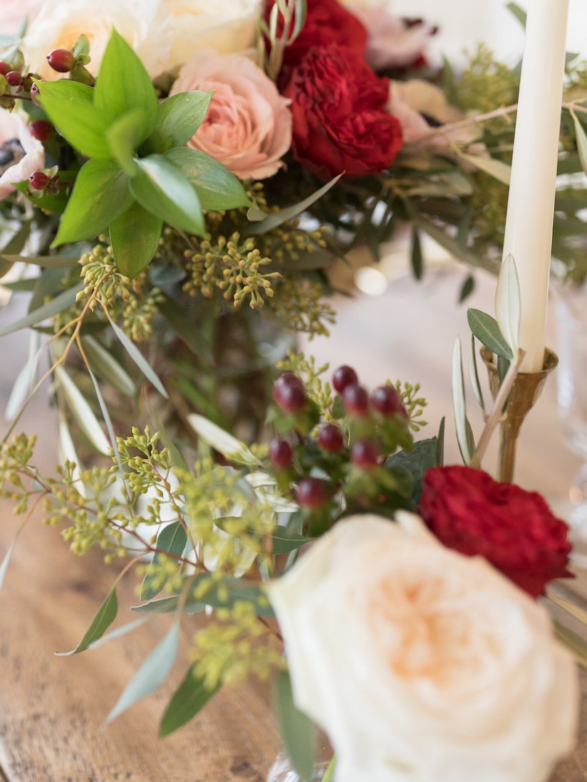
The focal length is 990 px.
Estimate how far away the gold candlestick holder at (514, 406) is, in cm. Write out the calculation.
Edges: (483, 347), (501, 482)
Physical size ≈ 7.4 cm
Size in pixels = √((501 - 483)² + (482 - 347)²) = 136 px
Distance = focal length × physical size / size in pixels = 990 × 7.4 / 136 = 53.9 cm
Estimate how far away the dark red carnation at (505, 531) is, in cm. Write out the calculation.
Edges: (423, 485), (574, 575)
Physical size ≈ 6.6 cm
Size in pixels = √((574 - 423)² + (575 - 485)²) = 176 px
Distance = focal length × physical size / size in pixels = 990 × 6.6 / 176 = 37.1 cm
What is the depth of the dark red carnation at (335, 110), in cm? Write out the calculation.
Edges: (333, 43), (333, 177)
Physical size ≈ 8.1 cm
Size in pixels = 177 - 43 = 134 px
Distance = focal length × physical size / size in pixels = 990 × 8.1 / 134 = 59.8 cm
